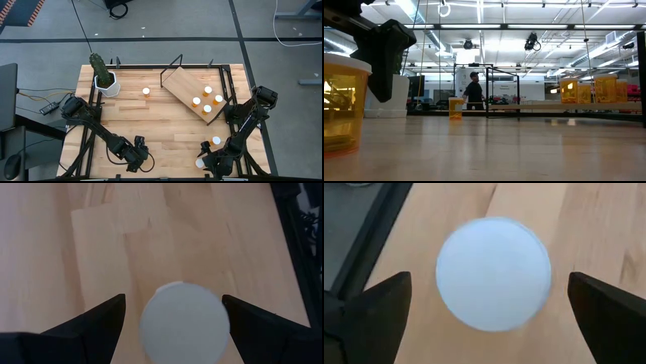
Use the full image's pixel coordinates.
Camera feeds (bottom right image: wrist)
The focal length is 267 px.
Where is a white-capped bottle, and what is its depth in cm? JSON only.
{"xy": [493, 275], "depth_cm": 10.2}
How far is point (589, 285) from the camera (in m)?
0.09
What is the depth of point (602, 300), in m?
0.08
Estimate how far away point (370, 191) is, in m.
1.10
